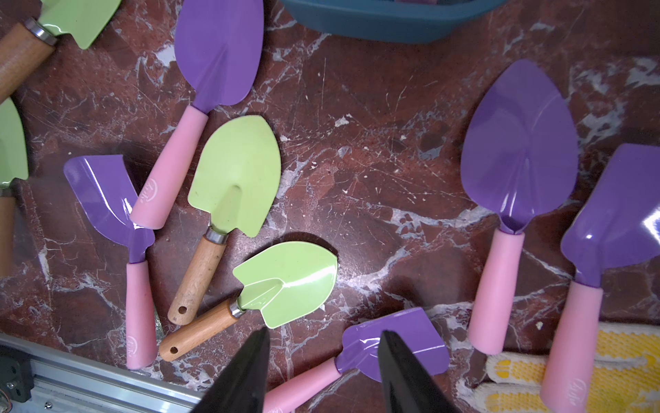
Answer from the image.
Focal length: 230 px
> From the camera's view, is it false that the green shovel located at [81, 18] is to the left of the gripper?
No
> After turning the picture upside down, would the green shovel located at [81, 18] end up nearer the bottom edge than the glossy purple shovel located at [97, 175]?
Yes
